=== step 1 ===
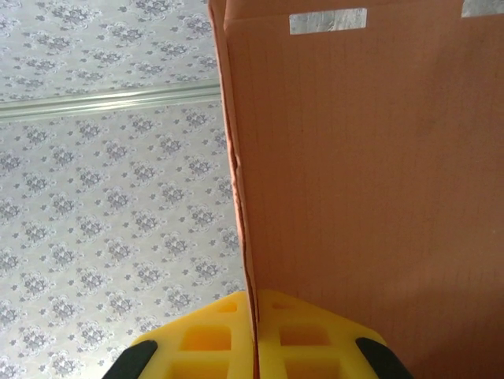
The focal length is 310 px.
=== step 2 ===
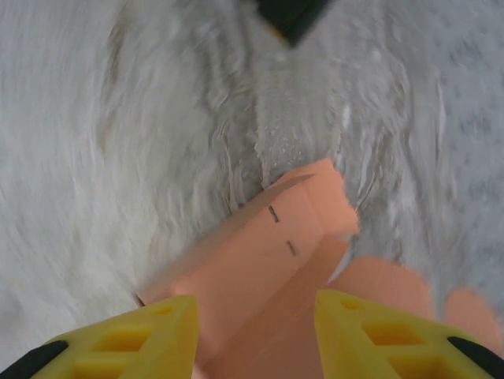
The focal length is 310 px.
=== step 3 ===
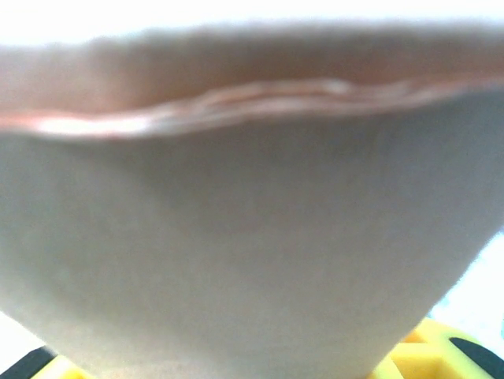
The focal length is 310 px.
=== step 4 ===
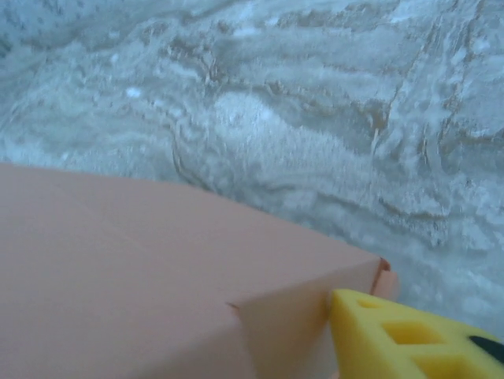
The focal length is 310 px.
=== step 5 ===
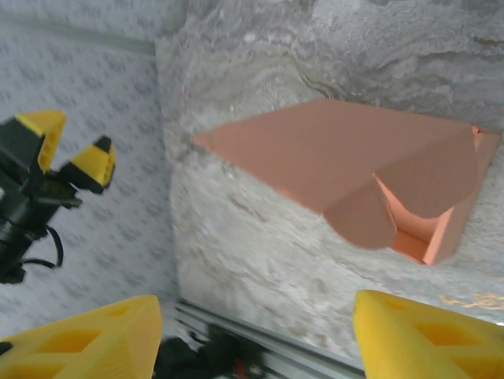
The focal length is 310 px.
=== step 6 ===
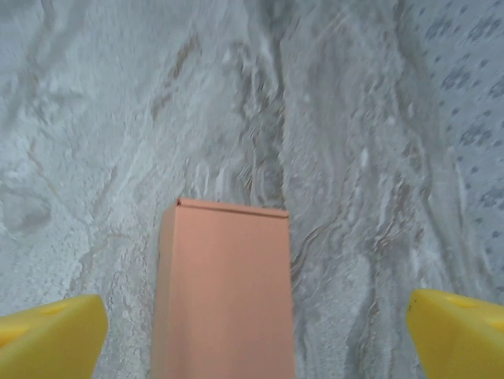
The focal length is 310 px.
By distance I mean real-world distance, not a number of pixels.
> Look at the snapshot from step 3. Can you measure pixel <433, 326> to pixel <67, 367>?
75 mm
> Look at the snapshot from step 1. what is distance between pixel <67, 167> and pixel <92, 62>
262 mm
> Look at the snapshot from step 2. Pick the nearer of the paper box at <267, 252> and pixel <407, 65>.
The paper box at <267, 252>
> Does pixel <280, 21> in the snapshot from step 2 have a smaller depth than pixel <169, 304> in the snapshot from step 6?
Yes
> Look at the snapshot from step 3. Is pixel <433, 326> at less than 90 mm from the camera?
Yes
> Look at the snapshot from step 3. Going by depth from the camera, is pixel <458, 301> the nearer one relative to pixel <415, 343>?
No
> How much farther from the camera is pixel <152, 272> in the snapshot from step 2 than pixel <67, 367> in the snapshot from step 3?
198 mm
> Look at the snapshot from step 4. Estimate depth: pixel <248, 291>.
72 mm
